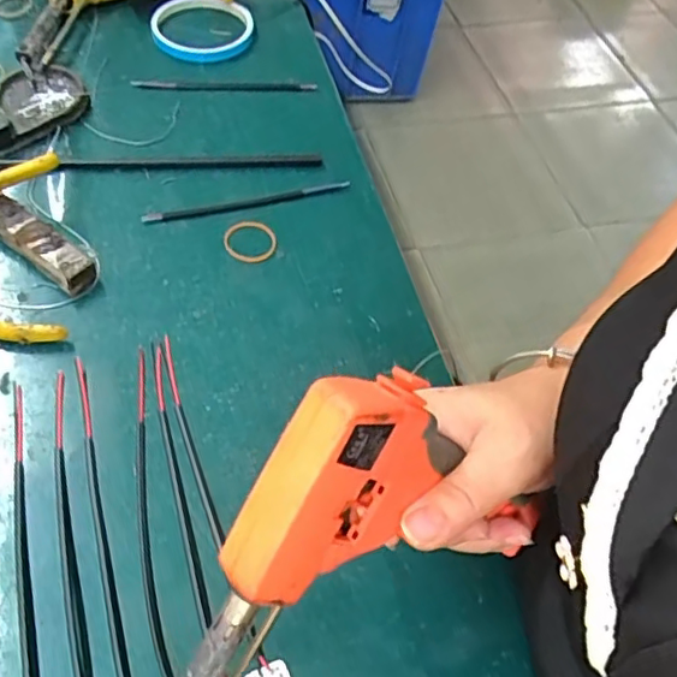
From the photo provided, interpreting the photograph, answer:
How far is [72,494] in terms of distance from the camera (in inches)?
13.15

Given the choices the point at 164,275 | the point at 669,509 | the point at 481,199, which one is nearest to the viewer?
the point at 669,509

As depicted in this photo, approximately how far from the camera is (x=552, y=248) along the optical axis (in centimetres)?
151.9

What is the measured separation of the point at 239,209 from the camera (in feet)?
1.515

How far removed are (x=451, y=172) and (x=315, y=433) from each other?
155.9cm

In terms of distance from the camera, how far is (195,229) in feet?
1.470

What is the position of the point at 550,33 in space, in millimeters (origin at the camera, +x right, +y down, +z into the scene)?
(641, -935, 2211)

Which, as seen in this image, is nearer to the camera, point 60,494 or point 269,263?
point 60,494

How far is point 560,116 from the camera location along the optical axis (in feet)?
5.981

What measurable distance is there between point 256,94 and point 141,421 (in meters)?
0.293

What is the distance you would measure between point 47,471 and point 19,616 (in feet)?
0.232

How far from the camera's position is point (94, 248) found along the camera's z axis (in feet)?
1.406

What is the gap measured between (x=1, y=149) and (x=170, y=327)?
0.605 ft

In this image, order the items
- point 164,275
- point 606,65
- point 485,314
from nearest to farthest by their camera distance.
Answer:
point 164,275 → point 485,314 → point 606,65

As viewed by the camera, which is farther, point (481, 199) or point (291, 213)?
point (481, 199)

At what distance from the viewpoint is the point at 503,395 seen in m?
0.297

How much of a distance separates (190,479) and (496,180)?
1.544 m

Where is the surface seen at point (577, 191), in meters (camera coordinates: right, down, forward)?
(0.592, -0.365, 1.799)

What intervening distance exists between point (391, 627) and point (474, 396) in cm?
12.0

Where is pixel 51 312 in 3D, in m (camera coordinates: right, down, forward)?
(-0.172, -0.016, 0.397)

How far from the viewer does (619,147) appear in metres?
1.839

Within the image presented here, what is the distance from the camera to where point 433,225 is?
5.411ft
